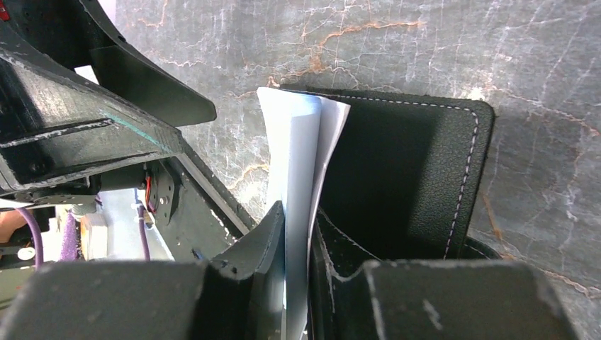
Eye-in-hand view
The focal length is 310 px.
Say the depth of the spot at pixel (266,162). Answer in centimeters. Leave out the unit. 23.9
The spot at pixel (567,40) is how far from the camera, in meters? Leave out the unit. 0.108
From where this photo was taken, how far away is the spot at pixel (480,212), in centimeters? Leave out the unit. 13.3
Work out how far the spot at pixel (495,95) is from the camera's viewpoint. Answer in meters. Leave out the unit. 0.125
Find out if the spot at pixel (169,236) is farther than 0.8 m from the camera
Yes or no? No.
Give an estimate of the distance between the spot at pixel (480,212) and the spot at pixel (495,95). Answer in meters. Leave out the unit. 0.050
